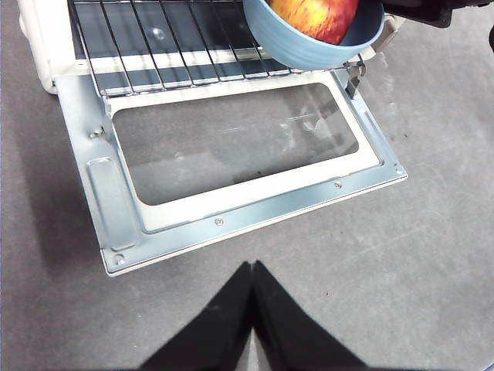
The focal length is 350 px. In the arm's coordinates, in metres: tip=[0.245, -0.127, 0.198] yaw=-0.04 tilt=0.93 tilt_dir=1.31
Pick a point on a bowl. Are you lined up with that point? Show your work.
Bowl: at (309, 47)
Spot straight below the gripper: (187, 339)
Error right in the picture ≈ 0.056 m
Error up in the picture ≈ 0.187 m
Picture right, in the arm's axes = (cos(yaw), sin(yaw)) = (cos(-0.04), sin(-0.04)) = (0.999, -0.040)
Picture up, in the arm's axes = (-sin(yaw), cos(yaw)) = (0.040, 0.999)
Move = error right × picture right + error up × picture up = 0.056 × (0.999, -0.040) + 0.187 × (0.040, 0.999) = (0.063, 0.185) m
Target = tip + move = (0.245, -0.127) + (0.063, 0.185) = (0.308, 0.058) m
Distance to move = √(0.063² + 0.185²) = 0.195 m
Lined up (within 0.02 m)? 0.195 ≥ 0.02, so no
